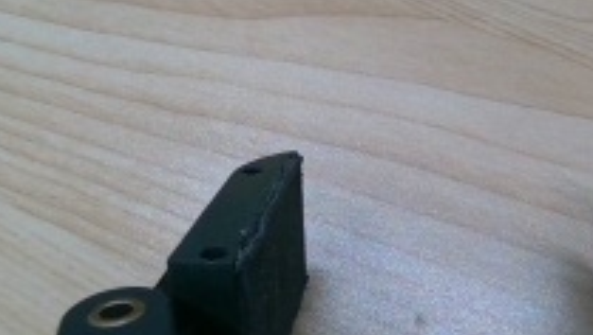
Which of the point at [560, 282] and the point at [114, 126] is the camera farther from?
the point at [114, 126]
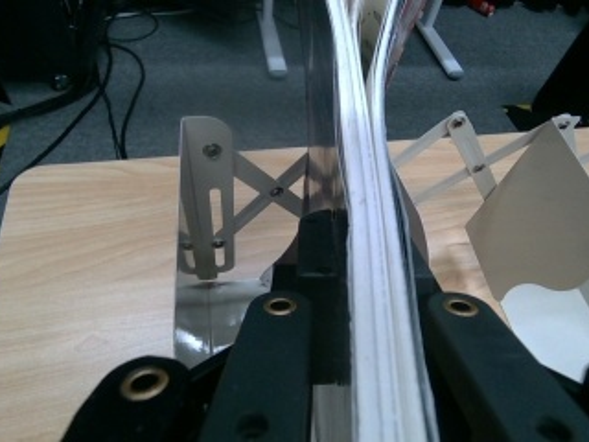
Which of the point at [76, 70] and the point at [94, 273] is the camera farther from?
the point at [76, 70]
